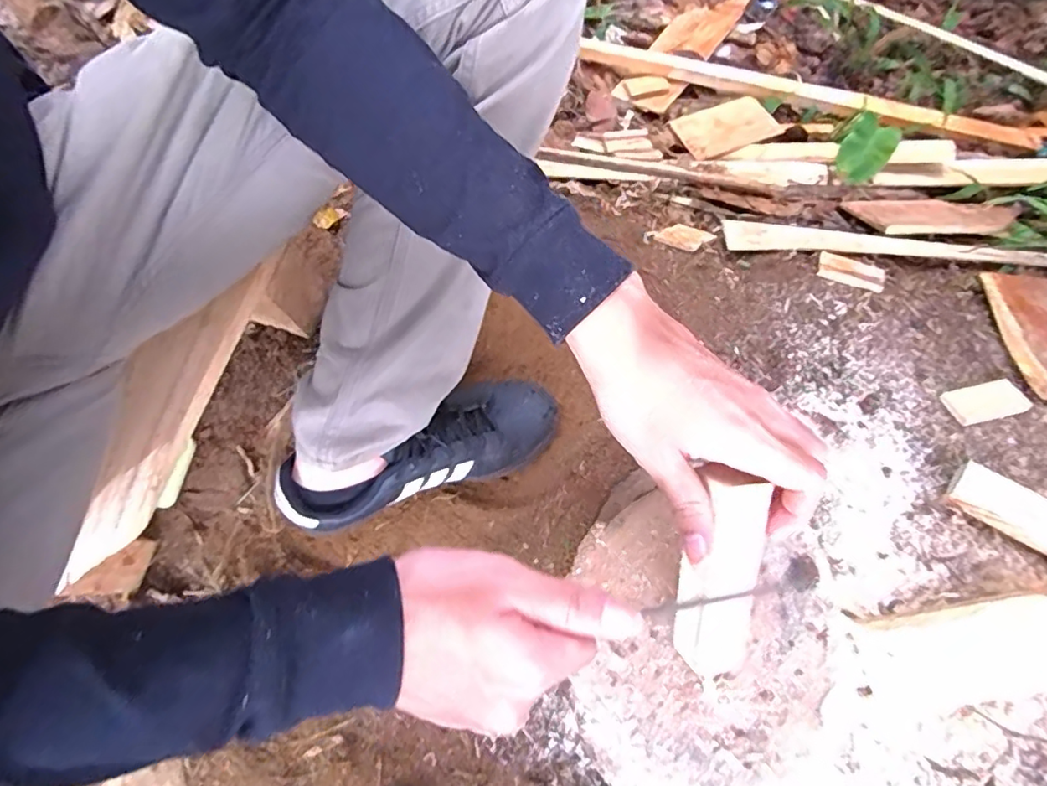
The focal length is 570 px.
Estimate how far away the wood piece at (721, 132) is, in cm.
96.1
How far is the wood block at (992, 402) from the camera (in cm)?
55.7
